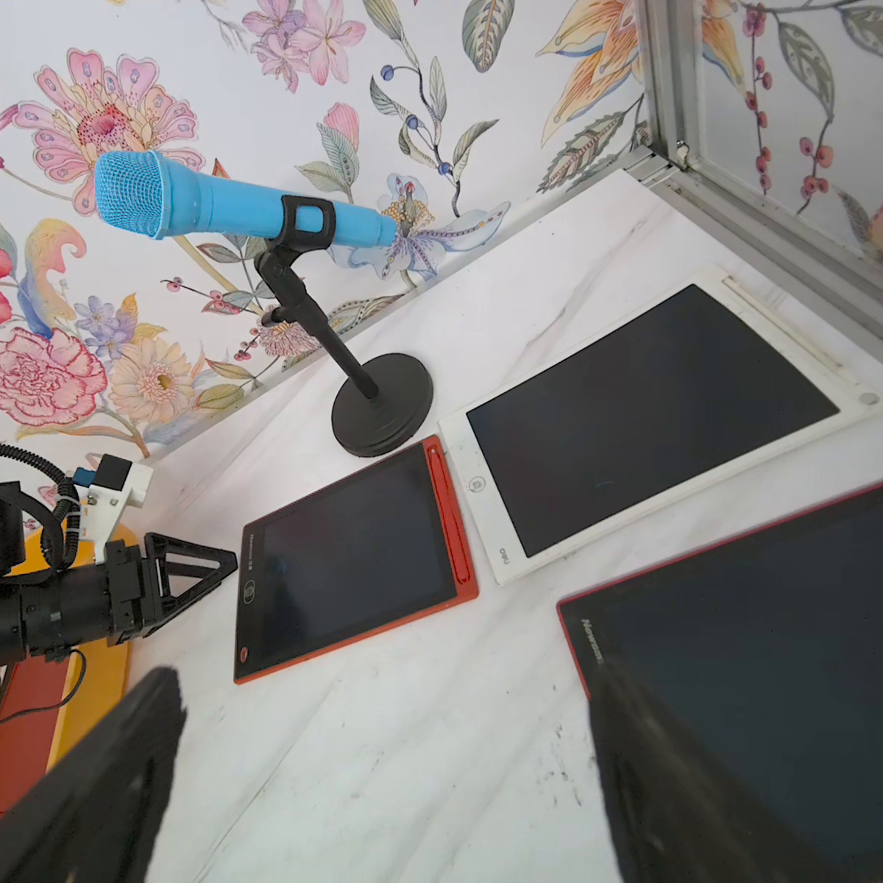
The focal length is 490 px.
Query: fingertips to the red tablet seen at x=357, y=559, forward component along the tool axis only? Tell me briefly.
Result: 267 mm or so.
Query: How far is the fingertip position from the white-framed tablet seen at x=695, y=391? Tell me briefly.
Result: The white-framed tablet seen at x=695, y=391 is 351 mm away.
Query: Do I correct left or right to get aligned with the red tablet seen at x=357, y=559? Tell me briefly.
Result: Left, no doubt.
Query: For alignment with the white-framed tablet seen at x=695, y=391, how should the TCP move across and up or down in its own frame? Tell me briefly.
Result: Shift 225 mm to the right and 50 mm down.
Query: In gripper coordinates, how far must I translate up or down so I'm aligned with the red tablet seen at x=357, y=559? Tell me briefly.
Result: You'd move 197 mm down.
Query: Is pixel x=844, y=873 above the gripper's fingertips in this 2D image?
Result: No.
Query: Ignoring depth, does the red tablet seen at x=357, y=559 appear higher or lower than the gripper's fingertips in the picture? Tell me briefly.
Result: The red tablet seen at x=357, y=559 is higher in the picture.
